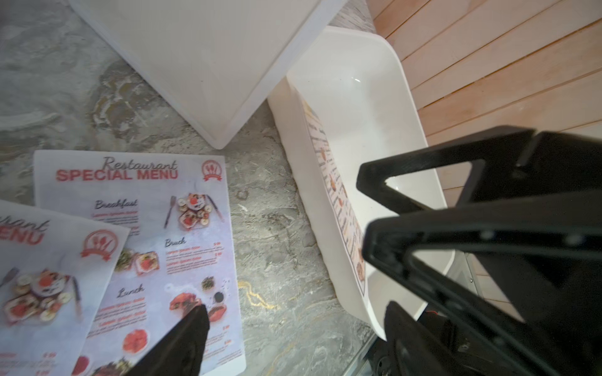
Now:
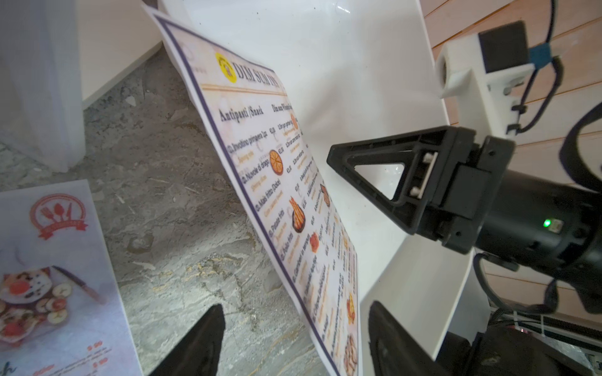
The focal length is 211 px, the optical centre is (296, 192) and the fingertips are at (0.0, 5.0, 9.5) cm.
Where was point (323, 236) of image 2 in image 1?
[348, 217]
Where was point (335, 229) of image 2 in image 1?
[352, 215]
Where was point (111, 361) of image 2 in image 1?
[223, 255]
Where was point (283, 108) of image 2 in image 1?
[323, 131]
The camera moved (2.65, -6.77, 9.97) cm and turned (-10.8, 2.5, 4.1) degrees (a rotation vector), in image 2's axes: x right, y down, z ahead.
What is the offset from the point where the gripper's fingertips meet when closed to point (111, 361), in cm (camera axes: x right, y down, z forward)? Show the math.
In image 1: (223, 255)
Lens distortion: small
Corrected for the turn = (223, 255) rotated by (10.8, -2.5, -4.1) degrees = (219, 219)
Parallax in y = 219 - 361 = -142 px
Pixels from centre = 219 - 192 = 27 px
Depth = (focal length * move down - pixels from centre * move ahead) / parallax = (211 * (-6.77) - 27 * 9.97) / (-142) = (-1428.47 - 269.19) / (-142) = -1697.66 / (-142) = 12.0 cm
Right of the camera: about -10.5 cm
Down from the camera: about 9.1 cm
From the fingertips = (right, down, depth) - fingertips = (-10.5, 9.1, 12.0) - (0.0, 5.0, 9.5) = (-10.5, 4.1, 2.5) cm
Between the fingers? no
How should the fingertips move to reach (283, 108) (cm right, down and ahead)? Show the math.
In image 1: (323, 131)
Lens distortion: small
Corrected for the turn = (323, 131) rotated by (10.8, -2.5, -4.1) degrees = (309, 84)
Parallax in x = 309 - 283 = 26 px
Pixels from centre = 309 - 296 = 13 px
Depth = (focal length * move right - pixels from centre * move ahead) / parallax = (211 * 2.65 - 13 * 9.97) / 26 = (559.15 - 129.61) / 26 = 429.54 / 26 = 16.5 cm
Right of the camera: about -1.0 cm
Down from the camera: about -6.2 cm
From the fingertips = (right, down, depth) - fingertips = (-1.0, -6.2, 16.5) - (0.0, 5.0, 9.5) = (-1.0, -11.2, 7.0) cm
Between the fingers? no
